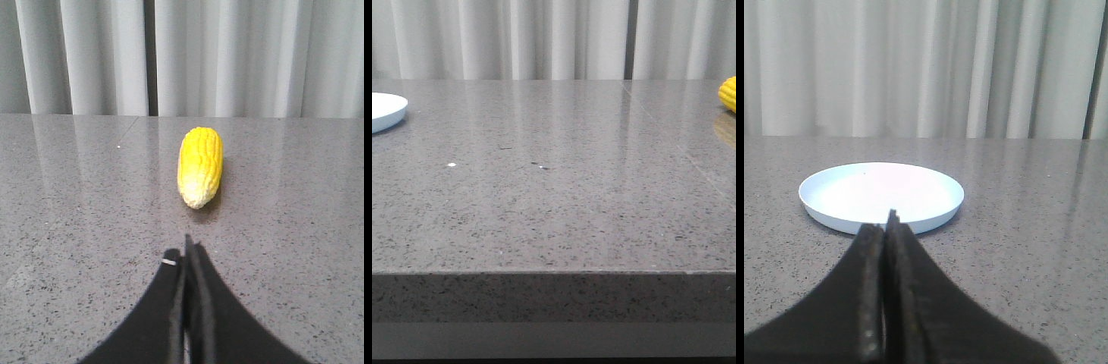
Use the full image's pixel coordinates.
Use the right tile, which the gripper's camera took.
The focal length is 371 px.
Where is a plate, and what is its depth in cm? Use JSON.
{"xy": [880, 195], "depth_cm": 45.2}
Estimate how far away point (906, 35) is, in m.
0.728
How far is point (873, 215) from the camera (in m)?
0.397
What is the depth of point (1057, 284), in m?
0.290
